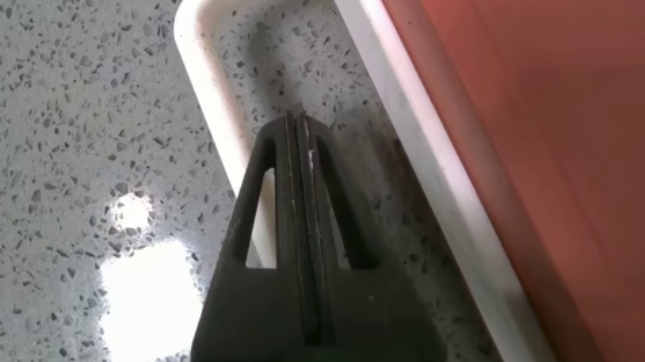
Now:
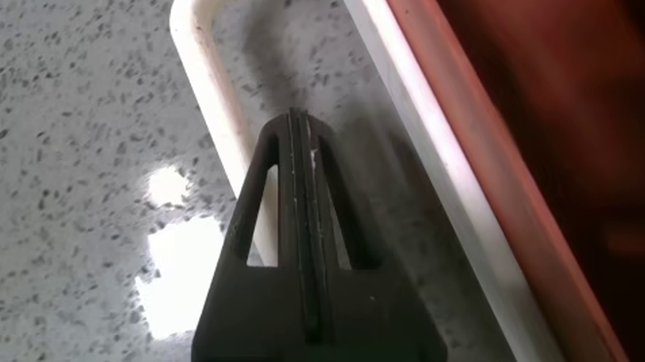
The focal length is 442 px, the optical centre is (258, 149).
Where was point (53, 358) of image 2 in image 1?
out of view
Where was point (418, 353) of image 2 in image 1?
on the gripper
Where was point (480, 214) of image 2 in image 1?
on the gripper
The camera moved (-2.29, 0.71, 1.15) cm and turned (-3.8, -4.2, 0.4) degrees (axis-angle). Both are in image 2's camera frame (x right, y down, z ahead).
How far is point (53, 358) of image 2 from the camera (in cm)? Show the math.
Match in image 1: out of view, so can't triangulate
Depth: about 17.7 cm
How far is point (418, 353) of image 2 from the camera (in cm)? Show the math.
Match in image 1: it moves with the camera, so can't triangulate
Depth: about 5.0 cm
